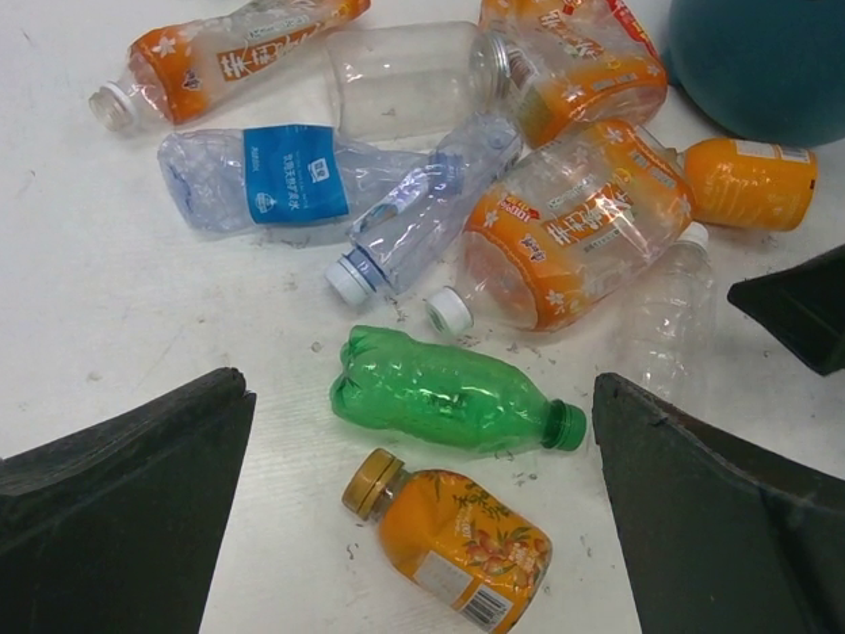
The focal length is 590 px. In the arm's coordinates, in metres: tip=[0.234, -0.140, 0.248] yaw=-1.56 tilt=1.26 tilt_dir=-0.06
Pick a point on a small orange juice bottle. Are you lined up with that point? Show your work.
Small orange juice bottle: pixel (463, 545)
Spot straight below the gripper: (366, 470)
Offset right in the picture ≈ 0.053 m
Offset up in the picture ≈ -0.040 m
Picture right, in the arm's axes = (cos(yaw), sin(yaw)) = (cos(-1.56), sin(-1.56)) = (0.011, -1.000)
Picture up, in the arm's axes = (-sin(yaw), cos(yaw)) = (1.000, 0.011)
Move = offset right × picture right + offset up × picture up = 0.053 × (0.011, -1.000) + (-0.040) × (1.000, 0.011) = (-0.039, -0.053) m
Goal = tip + move = (0.234, -0.140) + (-0.039, -0.053) = (0.195, -0.193) m
Length of the move = √((-0.039)² + (-0.053)²) = 0.066 m
Lined up (within 0.02 m)? 0.066 ≥ 0.02, so no
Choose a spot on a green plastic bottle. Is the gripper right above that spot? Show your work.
Green plastic bottle: pixel (439, 393)
Spot straight below the gripper: (366, 470)
Offset right in the picture ≈ 0.039 m
Offset up in the picture ≈ 0.044 m
Picture right, in the arm's axes = (cos(yaw), sin(yaw)) = (cos(-1.56), sin(-1.56)) = (0.011, -1.000)
Picture up, in the arm's axes = (-sin(yaw), cos(yaw)) = (1.000, 0.011)
Move = offset right × picture right + offset up × picture up = 0.039 × (0.011, -1.000) + 0.044 × (1.000, 0.011) = (0.044, -0.039) m
Goal = tip + move = (0.234, -0.140) + (0.044, -0.039) = (0.278, -0.179) m
Length of the move = √(0.044² + (-0.039)²) = 0.059 m
Lined up (within 0.02 m)? 0.059 ≥ 0.02, so no
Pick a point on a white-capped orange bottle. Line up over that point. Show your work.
White-capped orange bottle: pixel (191, 58)
Spot straight below the gripper: (366, 470)
Offset right in the picture ≈ -0.130 m
Offset up in the picture ≈ 0.261 m
Picture right, in the arm's axes = (cos(yaw), sin(yaw)) = (cos(-1.56), sin(-1.56)) = (0.011, -1.000)
Picture up, in the arm's axes = (-sin(yaw), cos(yaw)) = (1.000, 0.011)
Move = offset right × picture right + offset up × picture up = -0.130 × (0.011, -1.000) + 0.261 × (1.000, 0.011) = (0.260, 0.133) m
Goal = tip + move = (0.234, -0.140) + (0.260, 0.133) = (0.494, -0.007) m
Length of the move = √(0.260² + 0.133²) = 0.292 m
Lined up already (within 0.02 m)? 0.292 ≥ 0.02, so no
